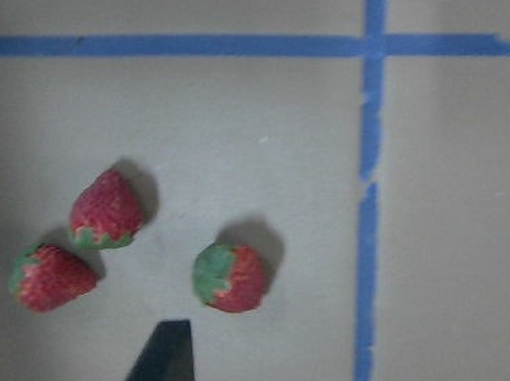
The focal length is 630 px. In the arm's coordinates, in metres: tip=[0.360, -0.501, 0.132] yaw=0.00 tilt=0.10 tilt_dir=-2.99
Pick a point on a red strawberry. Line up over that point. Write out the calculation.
Red strawberry: at (49, 277)
Going straight down, the gripper lands at: (389, 195)
Offset right in the image: about -0.157 m
Offset up in the image: about -0.036 m
Image right, in the arm's axes = (cos(yaw), sin(yaw)) = (cos(0.00), sin(0.00)) = (1.000, 0.000)
Image up, in the arm's axes = (-sin(yaw), cos(yaw)) = (0.000, 1.000)
Move = offset right * image right + offset up * image up = -0.157 * (1.000, 0.000) + (-0.036) * (0.000, 1.000) = (-0.157, -0.036) m
New position = tip + move = (0.360, -0.501) + (-0.157, -0.036) = (0.203, -0.537) m
Distance to move = sqrt((-0.157)^2 + (-0.036)^2) = 0.161 m
Lined up before the move (within 0.02 m)? 0.161 >= 0.02, so no
